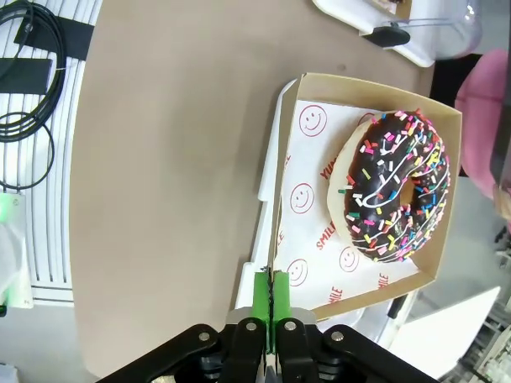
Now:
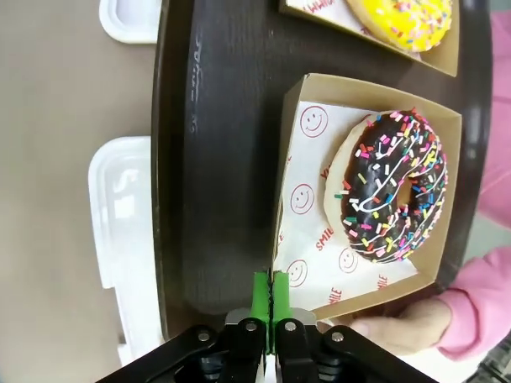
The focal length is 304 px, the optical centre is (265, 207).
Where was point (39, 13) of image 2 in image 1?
out of view
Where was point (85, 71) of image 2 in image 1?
[282, 19]
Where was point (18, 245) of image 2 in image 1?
[175, 148]
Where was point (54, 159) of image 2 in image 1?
[241, 78]
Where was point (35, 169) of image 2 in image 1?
[221, 81]
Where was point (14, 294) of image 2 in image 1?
[147, 201]
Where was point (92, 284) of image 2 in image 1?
[238, 199]
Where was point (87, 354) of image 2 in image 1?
[201, 276]
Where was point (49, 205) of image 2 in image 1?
[224, 116]
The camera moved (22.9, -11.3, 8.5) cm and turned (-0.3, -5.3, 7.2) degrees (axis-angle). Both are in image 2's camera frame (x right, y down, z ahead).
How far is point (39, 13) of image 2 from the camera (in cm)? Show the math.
Same point in image 1: out of view, so can't triangulate
Estimated depth ≈ 22.9 cm
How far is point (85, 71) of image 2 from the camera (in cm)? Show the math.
Same point in image 1: (282, 19)
Lens distortion: too large to triangulate
Estimated depth ≈ 27.8 cm
